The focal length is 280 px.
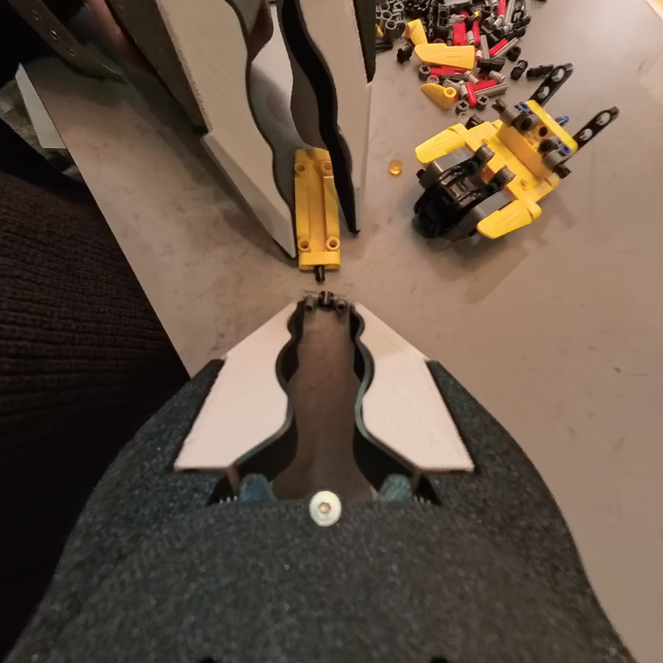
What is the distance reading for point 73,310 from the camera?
0.413 feet

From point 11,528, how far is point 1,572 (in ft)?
0.046

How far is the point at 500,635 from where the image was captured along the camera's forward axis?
0.038m

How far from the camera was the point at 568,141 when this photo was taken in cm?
14.9

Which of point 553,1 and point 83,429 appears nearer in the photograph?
point 83,429

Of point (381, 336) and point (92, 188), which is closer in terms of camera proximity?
point (381, 336)

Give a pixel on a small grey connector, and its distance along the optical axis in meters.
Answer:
[324,300], 0.151 meters

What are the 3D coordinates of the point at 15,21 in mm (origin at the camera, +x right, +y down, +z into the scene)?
(-183, -180, 161)

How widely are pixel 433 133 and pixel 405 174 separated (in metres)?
0.036

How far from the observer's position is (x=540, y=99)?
0.501 feet

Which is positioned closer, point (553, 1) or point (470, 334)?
point (470, 334)

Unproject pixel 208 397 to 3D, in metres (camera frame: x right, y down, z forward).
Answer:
(-0.035, 0.019, 0.080)

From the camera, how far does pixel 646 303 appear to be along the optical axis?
16.2 cm

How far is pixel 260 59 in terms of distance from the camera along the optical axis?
0.604 ft

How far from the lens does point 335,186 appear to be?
0.151 m

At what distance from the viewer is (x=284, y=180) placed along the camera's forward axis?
0.171 metres

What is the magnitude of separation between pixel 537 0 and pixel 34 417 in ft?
1.261

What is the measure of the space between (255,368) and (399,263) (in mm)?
109
